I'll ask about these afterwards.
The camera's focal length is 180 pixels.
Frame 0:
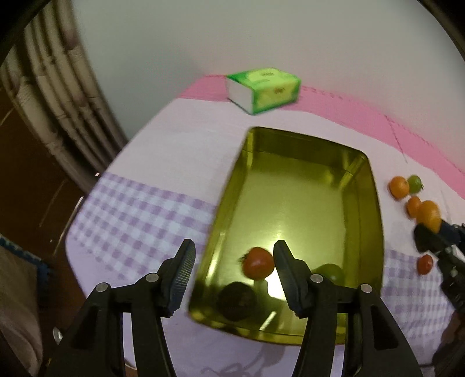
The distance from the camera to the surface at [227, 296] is 14.0 cm.
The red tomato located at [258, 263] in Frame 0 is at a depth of 15.8 cm.
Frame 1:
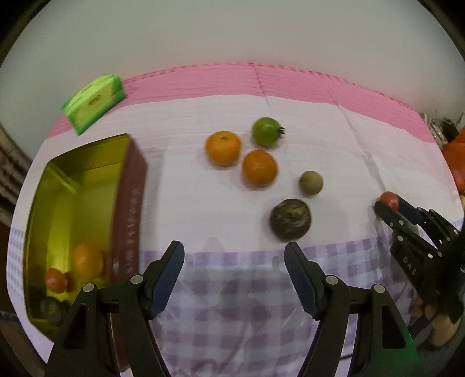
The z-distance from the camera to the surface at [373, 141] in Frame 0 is 28.0 cm.
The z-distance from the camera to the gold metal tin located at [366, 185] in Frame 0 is 18.9 cm.
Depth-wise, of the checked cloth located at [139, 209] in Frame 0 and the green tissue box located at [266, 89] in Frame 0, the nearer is the checked cloth.
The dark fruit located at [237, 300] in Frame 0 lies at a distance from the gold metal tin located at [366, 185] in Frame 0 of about 20.9 cm.
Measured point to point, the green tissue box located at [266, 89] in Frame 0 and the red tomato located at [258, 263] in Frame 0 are 29.3 cm apart.
